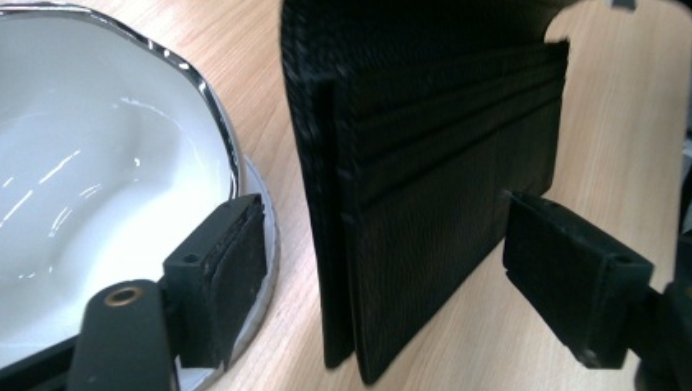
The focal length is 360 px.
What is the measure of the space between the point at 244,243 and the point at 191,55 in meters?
0.229

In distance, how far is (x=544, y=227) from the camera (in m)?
0.082

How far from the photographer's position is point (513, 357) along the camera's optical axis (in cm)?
18.1

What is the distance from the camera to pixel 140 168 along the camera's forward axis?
0.621ft

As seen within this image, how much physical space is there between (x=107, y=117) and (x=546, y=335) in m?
0.245

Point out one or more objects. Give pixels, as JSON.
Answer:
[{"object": "wallet", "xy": [426, 178]}]

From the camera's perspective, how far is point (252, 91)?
0.812ft

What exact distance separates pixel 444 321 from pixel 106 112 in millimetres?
195

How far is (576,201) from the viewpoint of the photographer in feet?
0.739

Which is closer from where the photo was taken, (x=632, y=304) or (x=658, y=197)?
(x=632, y=304)

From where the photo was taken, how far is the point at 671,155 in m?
0.247

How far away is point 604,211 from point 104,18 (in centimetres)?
27.9

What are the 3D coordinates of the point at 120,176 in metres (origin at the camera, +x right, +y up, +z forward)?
(-0.119, 0.010, 0.188)

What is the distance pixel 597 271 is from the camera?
68 mm

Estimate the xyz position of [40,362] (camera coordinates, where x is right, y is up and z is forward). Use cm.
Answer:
(-4.7, -2.6, 5.5)

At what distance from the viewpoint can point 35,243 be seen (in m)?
0.166

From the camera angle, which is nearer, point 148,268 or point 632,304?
point 632,304

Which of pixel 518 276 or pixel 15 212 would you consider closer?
pixel 518 276
